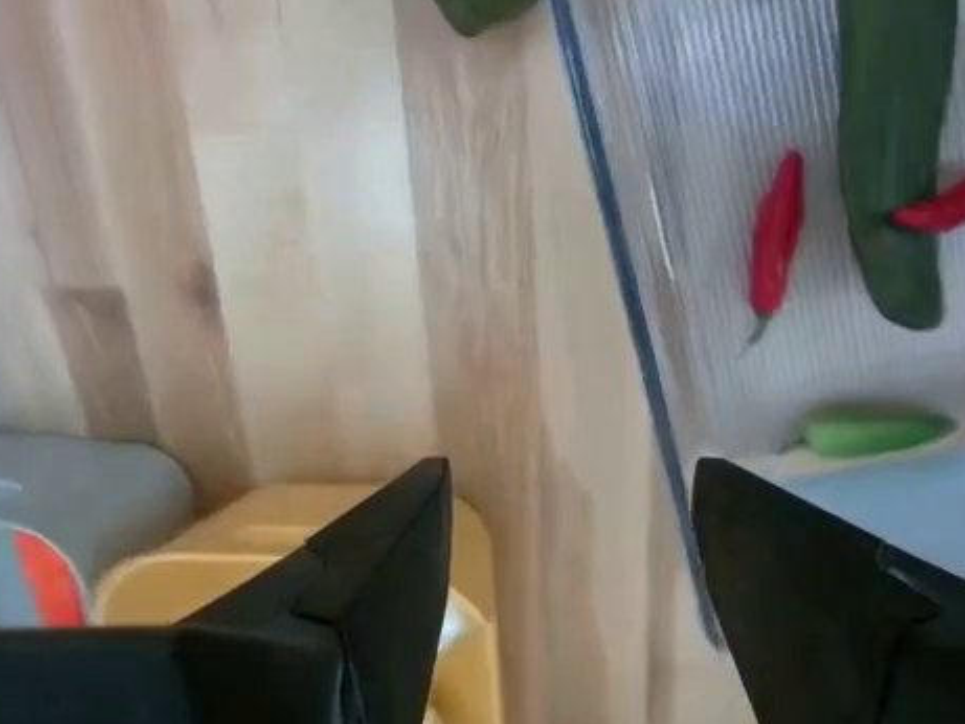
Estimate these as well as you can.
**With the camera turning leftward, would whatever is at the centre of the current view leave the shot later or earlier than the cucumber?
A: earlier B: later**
B: later

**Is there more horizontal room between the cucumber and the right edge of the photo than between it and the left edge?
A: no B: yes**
A: no

